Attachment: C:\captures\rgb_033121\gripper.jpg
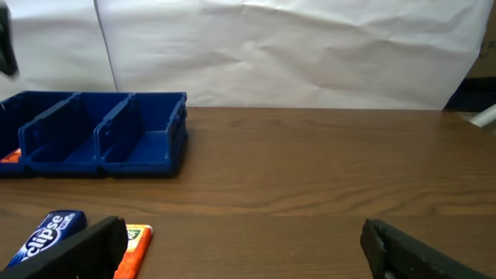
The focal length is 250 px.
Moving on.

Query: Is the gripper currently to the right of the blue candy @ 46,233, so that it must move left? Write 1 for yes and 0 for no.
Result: 1
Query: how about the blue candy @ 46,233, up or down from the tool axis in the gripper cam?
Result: down
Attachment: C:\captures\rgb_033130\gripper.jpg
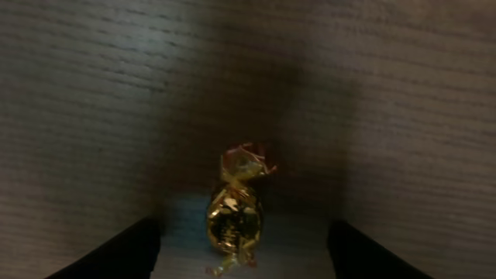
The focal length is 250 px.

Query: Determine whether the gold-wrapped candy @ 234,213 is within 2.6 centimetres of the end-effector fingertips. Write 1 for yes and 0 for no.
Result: 1
